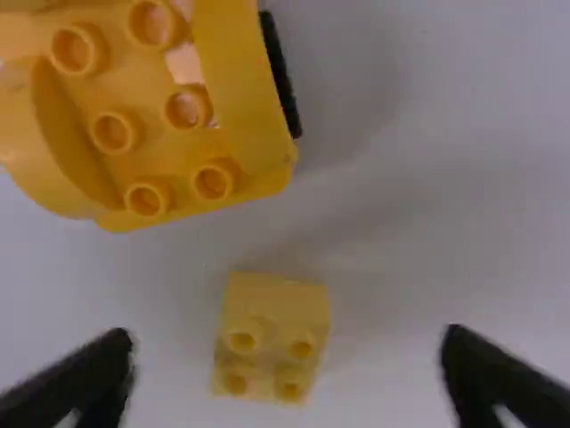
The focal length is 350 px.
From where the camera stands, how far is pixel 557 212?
0.10m

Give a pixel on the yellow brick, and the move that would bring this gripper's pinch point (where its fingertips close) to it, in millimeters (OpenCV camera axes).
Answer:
[272,333], offset (-5, -2, 3)

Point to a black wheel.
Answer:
[284, 81]

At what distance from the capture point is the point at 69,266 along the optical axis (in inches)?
4.50

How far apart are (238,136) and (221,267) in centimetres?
5.8

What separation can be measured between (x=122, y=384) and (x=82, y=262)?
0.148 feet

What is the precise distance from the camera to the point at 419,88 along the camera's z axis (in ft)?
0.29

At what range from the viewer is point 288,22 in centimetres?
8.1

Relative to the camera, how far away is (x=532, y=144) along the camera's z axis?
3.67 inches

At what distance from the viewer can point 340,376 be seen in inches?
5.38

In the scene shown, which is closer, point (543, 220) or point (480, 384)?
point (480, 384)

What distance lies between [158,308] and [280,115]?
8.8 cm

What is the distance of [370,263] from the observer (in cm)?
11.2

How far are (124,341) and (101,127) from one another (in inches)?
2.14

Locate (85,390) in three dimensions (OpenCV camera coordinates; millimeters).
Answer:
(-42, 36, 73)

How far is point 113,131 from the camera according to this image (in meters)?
0.07

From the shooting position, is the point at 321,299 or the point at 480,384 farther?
the point at 321,299

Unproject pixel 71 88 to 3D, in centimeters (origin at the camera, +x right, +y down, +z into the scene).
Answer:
(-4.2, -2.5, 6.8)

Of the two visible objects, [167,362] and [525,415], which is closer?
[525,415]
